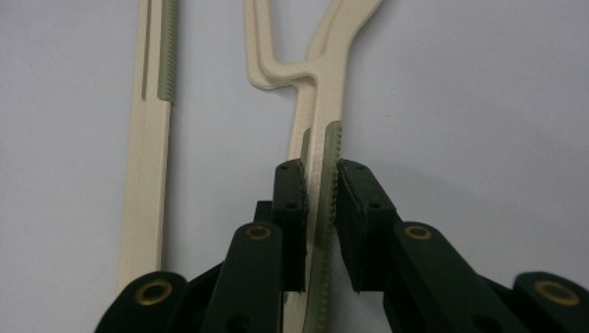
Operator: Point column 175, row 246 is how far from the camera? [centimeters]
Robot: About 10.5 centimeters.
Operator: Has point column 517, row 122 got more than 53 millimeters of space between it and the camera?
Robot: Yes.
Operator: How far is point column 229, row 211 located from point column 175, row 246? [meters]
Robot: About 0.022 meters.
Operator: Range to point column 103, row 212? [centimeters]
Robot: About 13.6 centimeters.
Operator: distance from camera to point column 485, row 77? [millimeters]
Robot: About 116 millimeters.
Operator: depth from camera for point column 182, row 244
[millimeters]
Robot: About 105 millimeters.
